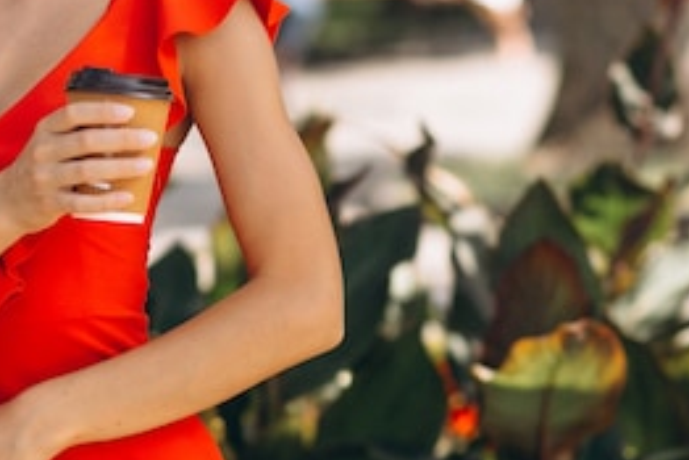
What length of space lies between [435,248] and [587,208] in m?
5.01

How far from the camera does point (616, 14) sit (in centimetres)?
1065

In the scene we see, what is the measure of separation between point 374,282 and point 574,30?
277 inches

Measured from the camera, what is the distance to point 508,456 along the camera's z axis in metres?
3.67

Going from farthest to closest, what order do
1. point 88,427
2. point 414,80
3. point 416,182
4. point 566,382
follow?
1. point 414,80
2. point 416,182
3. point 566,382
4. point 88,427

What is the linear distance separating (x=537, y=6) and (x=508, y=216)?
14.7 meters

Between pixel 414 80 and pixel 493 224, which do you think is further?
pixel 414 80

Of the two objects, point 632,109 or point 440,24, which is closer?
point 632,109

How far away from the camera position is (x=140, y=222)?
2.16 meters

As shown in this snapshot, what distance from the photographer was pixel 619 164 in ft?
14.2

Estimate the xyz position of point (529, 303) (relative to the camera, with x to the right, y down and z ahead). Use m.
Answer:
(0.29, 0.11, 3.79)

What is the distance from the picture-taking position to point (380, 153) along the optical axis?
38.8 feet

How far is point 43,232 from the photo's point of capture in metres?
2.18

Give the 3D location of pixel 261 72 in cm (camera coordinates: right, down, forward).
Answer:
(-8, -15, 224)

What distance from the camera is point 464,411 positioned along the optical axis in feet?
13.0

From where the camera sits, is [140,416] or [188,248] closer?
[140,416]

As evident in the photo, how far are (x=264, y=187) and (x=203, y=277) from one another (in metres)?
3.05

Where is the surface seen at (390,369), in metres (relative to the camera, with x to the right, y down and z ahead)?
(0.07, 0.22, 3.79)

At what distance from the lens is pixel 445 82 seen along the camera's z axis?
15713 mm

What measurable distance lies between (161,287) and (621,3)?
6912 mm

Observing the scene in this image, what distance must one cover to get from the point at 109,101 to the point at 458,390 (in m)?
2.17

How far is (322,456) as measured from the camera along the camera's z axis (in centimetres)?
374

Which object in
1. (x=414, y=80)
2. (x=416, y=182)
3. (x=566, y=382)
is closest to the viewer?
(x=566, y=382)
